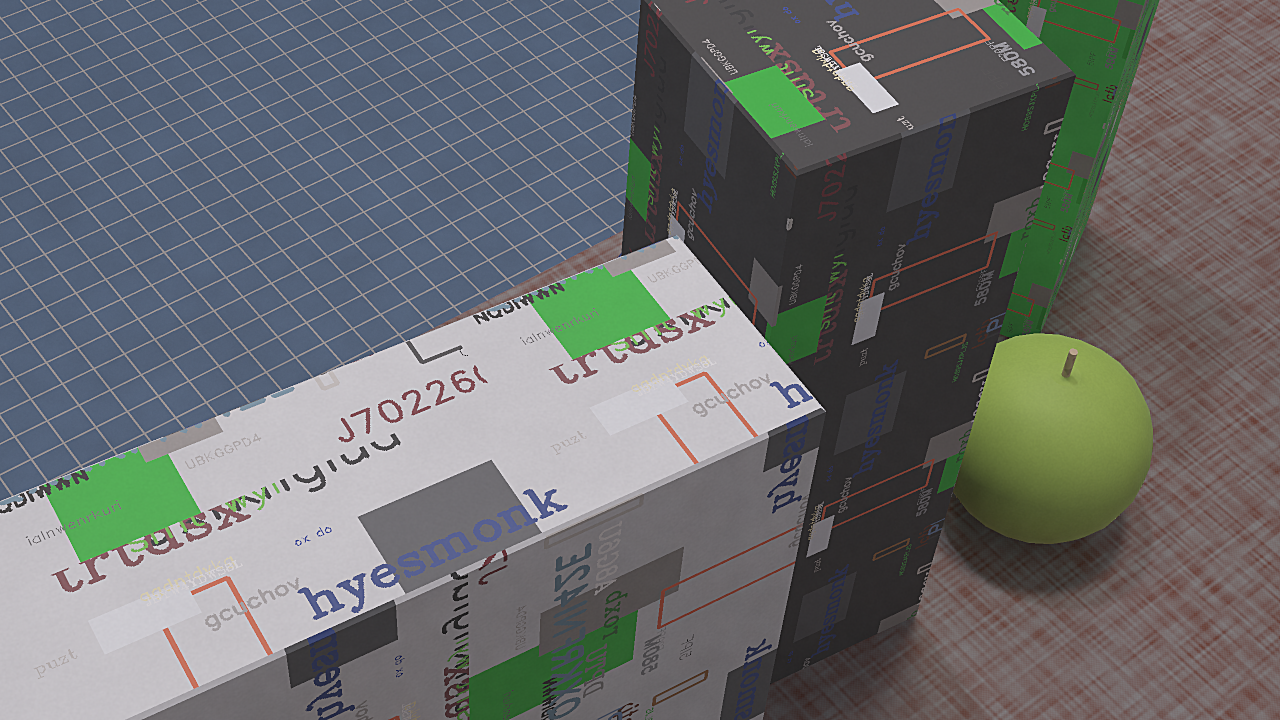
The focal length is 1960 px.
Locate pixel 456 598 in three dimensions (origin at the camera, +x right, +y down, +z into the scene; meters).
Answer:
(-0.033, 0.042, 0.349)

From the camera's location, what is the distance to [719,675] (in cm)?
43.0

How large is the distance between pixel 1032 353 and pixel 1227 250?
0.15 meters

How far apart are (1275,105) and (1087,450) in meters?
0.25

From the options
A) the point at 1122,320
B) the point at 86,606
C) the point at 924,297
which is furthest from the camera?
the point at 1122,320

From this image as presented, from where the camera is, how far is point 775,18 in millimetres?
436

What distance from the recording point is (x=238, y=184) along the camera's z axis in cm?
163.2

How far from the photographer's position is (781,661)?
564 mm

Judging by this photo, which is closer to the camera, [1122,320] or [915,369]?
[915,369]

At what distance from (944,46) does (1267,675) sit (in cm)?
25.2

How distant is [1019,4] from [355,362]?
0.28 metres

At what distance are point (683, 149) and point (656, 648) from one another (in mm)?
116

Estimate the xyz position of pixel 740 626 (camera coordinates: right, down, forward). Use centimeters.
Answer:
(2.1, 5.7, 41.9)

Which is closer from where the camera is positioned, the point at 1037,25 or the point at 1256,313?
the point at 1037,25

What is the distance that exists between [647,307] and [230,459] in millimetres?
87

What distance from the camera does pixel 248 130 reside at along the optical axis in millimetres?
1676

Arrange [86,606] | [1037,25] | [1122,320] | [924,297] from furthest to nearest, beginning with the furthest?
[1122,320], [1037,25], [924,297], [86,606]

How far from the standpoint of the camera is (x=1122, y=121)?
746mm

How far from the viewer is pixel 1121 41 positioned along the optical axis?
0.57m

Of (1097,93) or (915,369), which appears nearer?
(915,369)

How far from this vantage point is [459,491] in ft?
1.17

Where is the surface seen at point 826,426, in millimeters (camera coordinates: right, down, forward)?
(46, 16, 482)

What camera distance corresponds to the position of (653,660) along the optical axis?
16.04 inches
